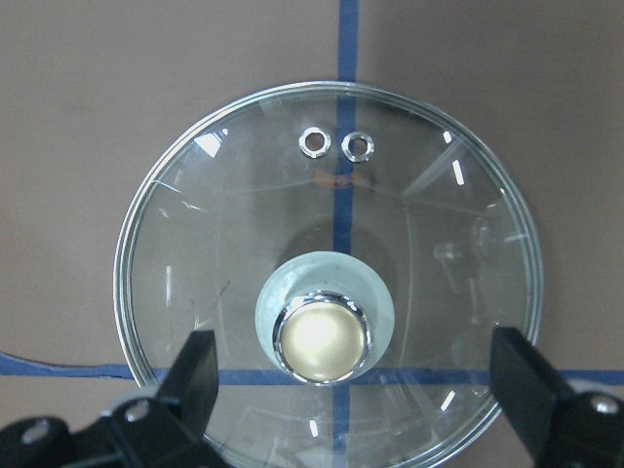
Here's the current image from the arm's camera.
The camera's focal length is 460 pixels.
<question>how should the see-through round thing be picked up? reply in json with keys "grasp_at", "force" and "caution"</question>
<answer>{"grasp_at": "the knob in the middle", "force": "gentle but firm", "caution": "looks like glass, so lift it level and don't knock the rim"}</answer>
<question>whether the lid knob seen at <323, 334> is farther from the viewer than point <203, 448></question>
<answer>yes</answer>
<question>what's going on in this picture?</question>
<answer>a clear round glass lid with a knob in the middle sits on a brownish-grey surface marked with crossing blue lines, with black gripper fingers at the bottom corners.</answer>
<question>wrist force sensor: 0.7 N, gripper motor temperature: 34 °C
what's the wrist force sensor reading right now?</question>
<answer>0.7 N</answer>
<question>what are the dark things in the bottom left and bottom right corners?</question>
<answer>the gripper's black fingers</answer>
